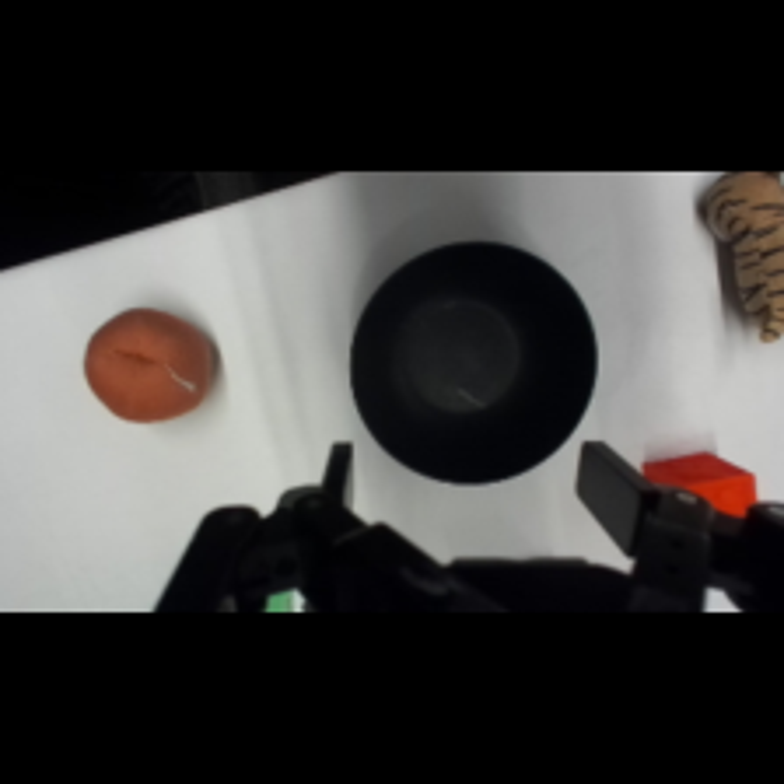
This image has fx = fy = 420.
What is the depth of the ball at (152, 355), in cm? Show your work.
Real size ≈ 8.8 cm
Edges: (152, 309), (152, 421)
Apparent size = 421 - 309 = 112 px
Distance = focal length × real size / apparent size = 420 × 8.8 / 112 = 33.0 cm
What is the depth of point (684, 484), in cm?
32.3
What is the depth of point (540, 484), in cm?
38.1
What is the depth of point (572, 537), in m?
0.387
